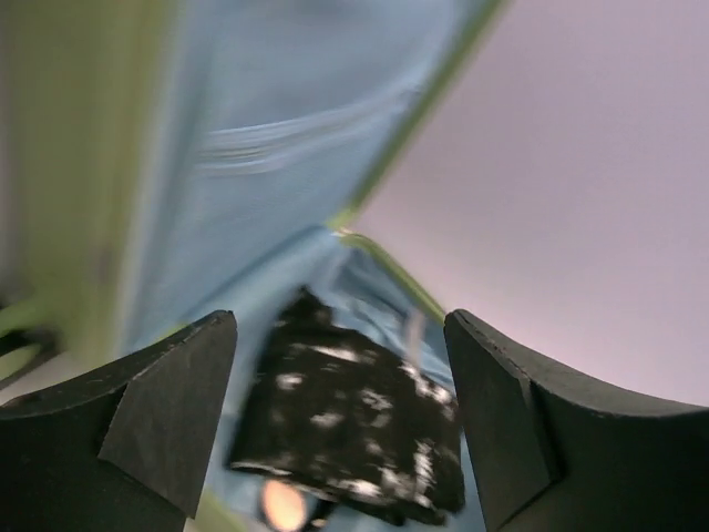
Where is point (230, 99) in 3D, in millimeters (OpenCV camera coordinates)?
(-67, -92, 229)

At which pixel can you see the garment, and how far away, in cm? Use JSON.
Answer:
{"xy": [355, 428], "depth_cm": 50.7}

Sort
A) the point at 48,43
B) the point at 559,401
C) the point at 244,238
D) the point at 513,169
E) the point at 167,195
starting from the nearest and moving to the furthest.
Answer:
the point at 559,401 < the point at 48,43 < the point at 167,195 < the point at 244,238 < the point at 513,169

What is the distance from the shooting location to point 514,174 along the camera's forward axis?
2.254ft

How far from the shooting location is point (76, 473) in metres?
0.07

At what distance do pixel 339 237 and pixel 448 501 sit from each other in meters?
0.37

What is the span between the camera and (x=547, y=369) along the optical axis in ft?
0.31

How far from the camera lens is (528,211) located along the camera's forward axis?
0.70 metres

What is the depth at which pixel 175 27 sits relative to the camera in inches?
6.45

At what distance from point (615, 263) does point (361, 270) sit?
398 mm

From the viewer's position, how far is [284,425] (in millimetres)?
477

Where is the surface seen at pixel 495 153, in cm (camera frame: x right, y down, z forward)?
(21.9, -18.8, 68.6)

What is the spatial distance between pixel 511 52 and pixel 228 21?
54.6cm

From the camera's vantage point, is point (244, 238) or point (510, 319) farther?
point (510, 319)

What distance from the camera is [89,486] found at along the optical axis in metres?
0.07

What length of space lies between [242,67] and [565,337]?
0.73 metres

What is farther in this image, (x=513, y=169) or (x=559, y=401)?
(x=513, y=169)

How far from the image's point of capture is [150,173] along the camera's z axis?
21.4cm
